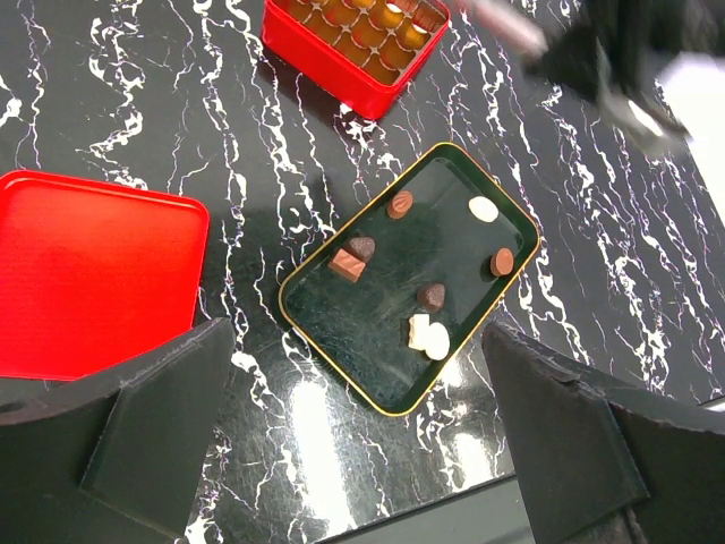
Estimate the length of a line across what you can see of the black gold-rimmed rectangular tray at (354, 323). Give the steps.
Physical size ≈ 18.4 cm
Edges: (355, 215), (472, 332)
Size in the image = sqrt((472 - 355)^2 + (332 - 215)^2) = 165 px
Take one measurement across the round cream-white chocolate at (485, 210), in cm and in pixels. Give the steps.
Physical size ≈ 3.7 cm
Edges: (473, 198), (494, 219)
Size in the image = sqrt((494 - 473)^2 + (219 - 198)^2) = 30 px
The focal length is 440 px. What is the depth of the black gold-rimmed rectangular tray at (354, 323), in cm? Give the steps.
Depth = focal length * physical size / size in the image = 440 * 18.4 / 165 = 49.1 cm
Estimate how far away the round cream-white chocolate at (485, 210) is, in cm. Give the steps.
Depth = focal length * physical size / size in the image = 440 * 3.7 / 30 = 54.3 cm
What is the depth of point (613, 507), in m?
0.079
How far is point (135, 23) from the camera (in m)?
0.496
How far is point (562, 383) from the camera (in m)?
0.098
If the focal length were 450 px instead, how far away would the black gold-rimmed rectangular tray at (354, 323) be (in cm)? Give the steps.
Depth = focal length * physical size / size in the image = 450 * 18.4 / 165 = 50.2 cm
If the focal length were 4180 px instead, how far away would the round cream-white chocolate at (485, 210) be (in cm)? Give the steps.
Depth = focal length * physical size / size in the image = 4180 * 3.7 / 30 = 515.5 cm
